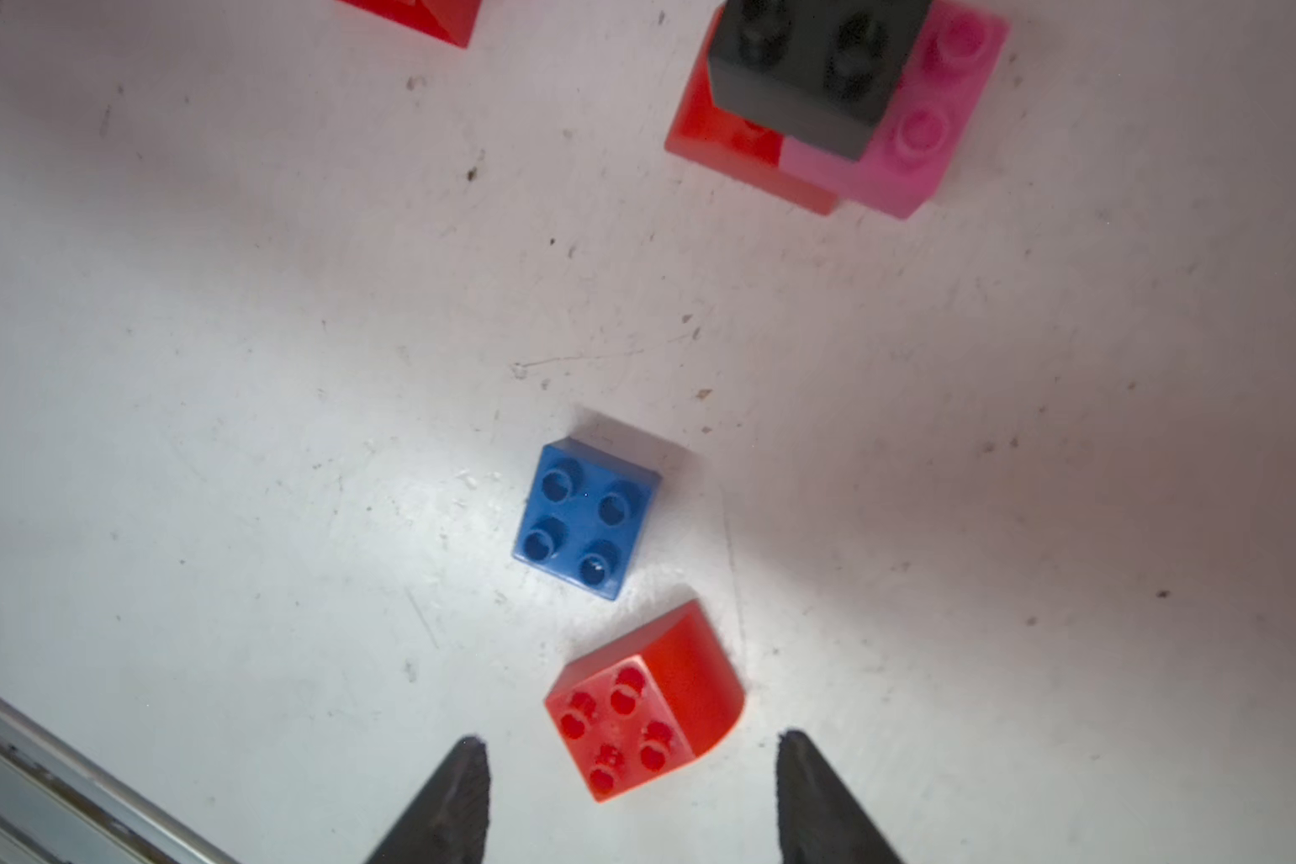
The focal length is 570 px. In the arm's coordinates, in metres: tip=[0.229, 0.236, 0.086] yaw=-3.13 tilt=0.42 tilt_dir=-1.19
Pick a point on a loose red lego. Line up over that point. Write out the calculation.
Loose red lego: at (644, 705)
Spot straight below the gripper: (681, 611)
Gap right in the image ≈ -0.008 m
Gap up in the image ≈ -0.022 m
Image right, in the arm's axes = (cos(yaw), sin(yaw)) = (cos(-3.13), sin(-3.13)) = (-1.000, -0.012)
Image up, in the arm's axes = (-sin(yaw), cos(yaw)) = (0.012, -1.000)
Move = gap right · image right + gap up · image up = -0.008 · (-1.000, -0.012) + (-0.022) · (0.012, -1.000) = (0.008, 0.022) m
New position = tip + move = (0.229, 0.236) + (0.008, 0.022) = (0.237, 0.258) m
Length of the move = √(0.008² + 0.022²) = 0.023 m
Lined up before moving (within 0.02 m)? 0.023 ≥ 0.02, so no
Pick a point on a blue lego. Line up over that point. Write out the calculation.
Blue lego: at (589, 515)
Spot straight below the gripper: (681, 611)
Gap right in the image ≈ -0.025 m
Gap up in the image ≈ 0.027 m
Image right, in the arm's axes = (cos(yaw), sin(yaw)) = (cos(-3.13), sin(-3.13)) = (-1.000, -0.012)
Image up, in the arm's axes = (-sin(yaw), cos(yaw)) = (0.012, -1.000)
Move = gap right · image right + gap up · image up = -0.025 · (-1.000, -0.012) + 0.027 · (0.012, -1.000) = (0.025, -0.027) m
New position = tip + move = (0.229, 0.236) + (0.025, -0.027) = (0.254, 0.209) m
Length of the move = √(0.025² + (-0.027)²) = 0.037 m
Lined up before moving (within 0.02 m)? 0.037 ≥ 0.02, so no
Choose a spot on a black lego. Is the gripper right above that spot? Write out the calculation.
Black lego: at (817, 28)
Spot straight below the gripper: (681, 611)
Gap right in the image ≈ 0.027 m
Gap up in the image ≈ 0.118 m
Image right, in the arm's axes = (cos(yaw), sin(yaw)) = (cos(-3.13), sin(-3.13)) = (-1.000, -0.012)
Image up, in the arm's axes = (-sin(yaw), cos(yaw)) = (0.012, -1.000)
Move = gap right · image right + gap up · image up = 0.027 · (-1.000, -0.012) + 0.118 · (0.012, -1.000) = (-0.026, -0.118) m
New position = tip + move = (0.229, 0.236) + (-0.026, -0.118) = (0.203, 0.118) m
Length of the move = √((-0.026)² + (-0.118)²) = 0.121 m
Lined up (within 0.02 m)? 0.121 ≥ 0.02, so no
